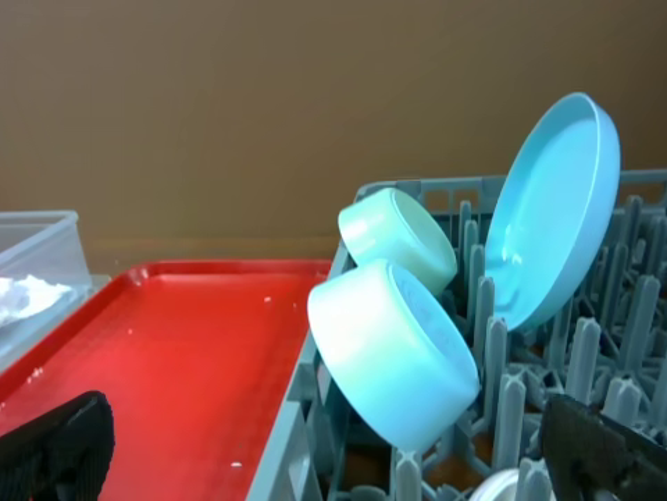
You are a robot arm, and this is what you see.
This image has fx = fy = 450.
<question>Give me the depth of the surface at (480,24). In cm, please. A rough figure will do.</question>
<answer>51 centimeters</answer>
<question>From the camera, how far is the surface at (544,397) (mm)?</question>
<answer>320 millimeters</answer>
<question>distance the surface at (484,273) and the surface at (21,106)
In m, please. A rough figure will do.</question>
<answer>0.68 meters</answer>
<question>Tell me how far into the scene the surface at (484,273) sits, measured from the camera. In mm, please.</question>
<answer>402 millimeters</answer>
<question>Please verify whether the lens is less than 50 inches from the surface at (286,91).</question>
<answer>yes</answer>
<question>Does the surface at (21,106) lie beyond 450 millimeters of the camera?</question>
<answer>yes</answer>
